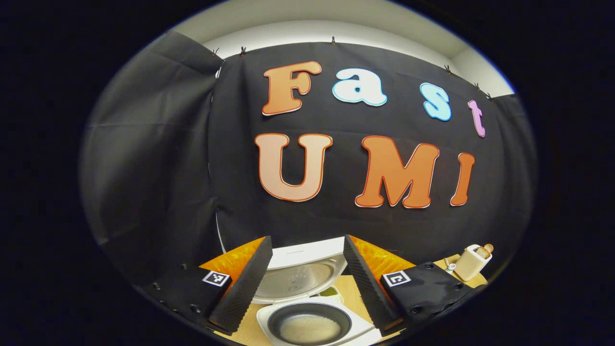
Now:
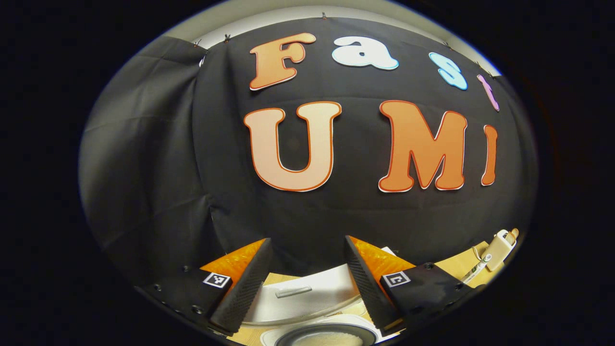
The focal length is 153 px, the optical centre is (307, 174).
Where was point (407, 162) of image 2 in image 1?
[379, 185]
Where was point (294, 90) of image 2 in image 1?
[298, 120]
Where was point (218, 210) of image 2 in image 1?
[223, 211]
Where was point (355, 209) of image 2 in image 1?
[335, 218]
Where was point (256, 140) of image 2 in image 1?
[263, 158]
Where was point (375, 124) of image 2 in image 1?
[356, 155]
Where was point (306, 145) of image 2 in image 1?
[303, 167]
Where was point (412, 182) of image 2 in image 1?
[382, 200]
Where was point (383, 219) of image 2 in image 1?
[357, 227]
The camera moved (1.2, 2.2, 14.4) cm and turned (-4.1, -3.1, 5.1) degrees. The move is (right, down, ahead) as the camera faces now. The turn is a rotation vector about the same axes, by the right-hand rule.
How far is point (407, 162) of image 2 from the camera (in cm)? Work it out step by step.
In image 1: (379, 185)
Lens distortion: too large to triangulate
Estimated depth ~ 38.2 cm
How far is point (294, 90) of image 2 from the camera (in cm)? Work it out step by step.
In image 1: (298, 120)
Lens distortion: too large to triangulate
Estimated depth ~ 41.2 cm
